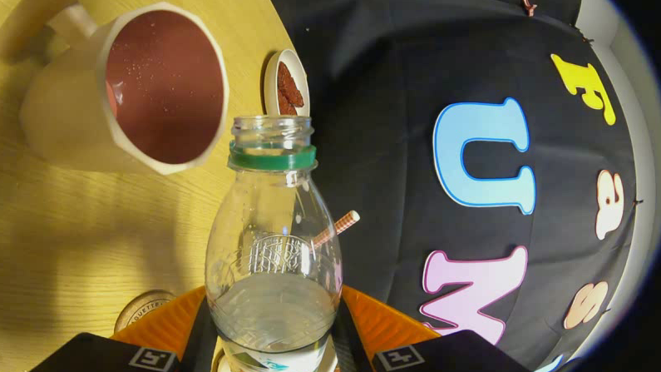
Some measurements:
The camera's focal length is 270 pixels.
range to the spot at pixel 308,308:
96 millimeters
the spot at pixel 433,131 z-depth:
628 millimeters
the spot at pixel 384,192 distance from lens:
610 millimeters
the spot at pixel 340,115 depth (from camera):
682 millimeters
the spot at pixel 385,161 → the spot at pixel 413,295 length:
354 millimeters
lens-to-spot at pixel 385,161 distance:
629 millimeters
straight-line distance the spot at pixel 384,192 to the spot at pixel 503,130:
386 millimeters
